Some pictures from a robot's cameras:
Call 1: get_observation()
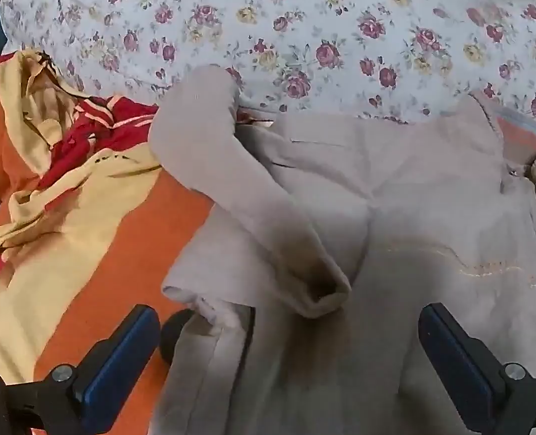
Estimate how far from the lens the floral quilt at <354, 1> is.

10 inches.

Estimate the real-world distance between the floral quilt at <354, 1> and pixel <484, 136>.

8 inches.

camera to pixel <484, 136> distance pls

9 inches.

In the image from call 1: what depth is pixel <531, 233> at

7 inches.

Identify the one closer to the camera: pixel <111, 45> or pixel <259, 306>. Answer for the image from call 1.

Pixel <259, 306>.

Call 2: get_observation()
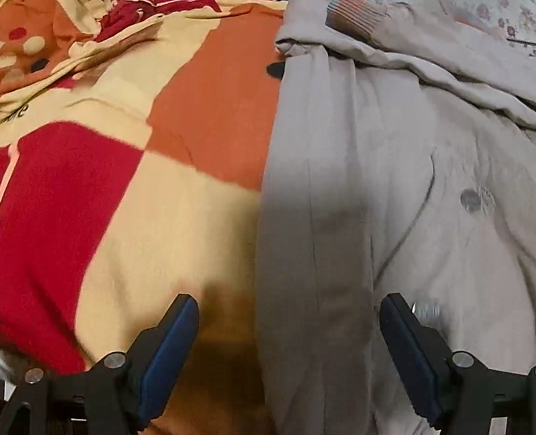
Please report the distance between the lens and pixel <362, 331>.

5 inches.

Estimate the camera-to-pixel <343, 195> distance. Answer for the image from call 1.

7 inches.

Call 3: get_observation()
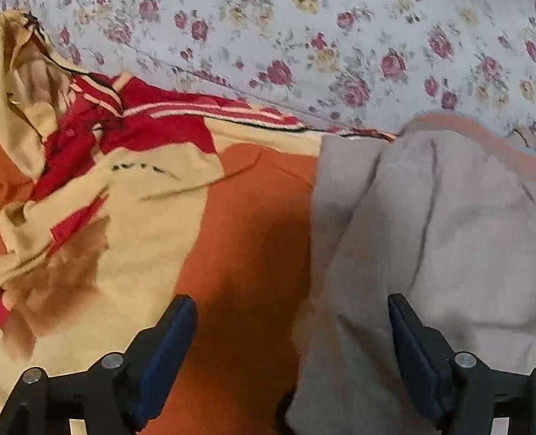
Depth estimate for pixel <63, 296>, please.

6 inches.

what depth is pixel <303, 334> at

6 inches.

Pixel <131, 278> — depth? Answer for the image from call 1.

7 inches.

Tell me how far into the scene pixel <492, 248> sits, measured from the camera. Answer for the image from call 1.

6 inches.

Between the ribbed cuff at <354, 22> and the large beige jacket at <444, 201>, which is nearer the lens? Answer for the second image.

The large beige jacket.

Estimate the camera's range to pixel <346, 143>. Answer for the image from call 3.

9 inches.

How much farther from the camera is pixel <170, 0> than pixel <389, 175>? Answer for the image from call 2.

8 inches.

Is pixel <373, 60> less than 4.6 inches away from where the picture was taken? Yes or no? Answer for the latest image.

No.

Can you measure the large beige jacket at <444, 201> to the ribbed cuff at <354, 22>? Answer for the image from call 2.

7 inches.

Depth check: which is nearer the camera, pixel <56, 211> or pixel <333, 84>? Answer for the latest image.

Pixel <56, 211>.

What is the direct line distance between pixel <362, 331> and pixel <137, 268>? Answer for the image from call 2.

4 inches.

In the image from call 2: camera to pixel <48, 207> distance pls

6 inches.

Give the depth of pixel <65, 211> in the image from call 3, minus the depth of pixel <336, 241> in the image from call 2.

3 inches.

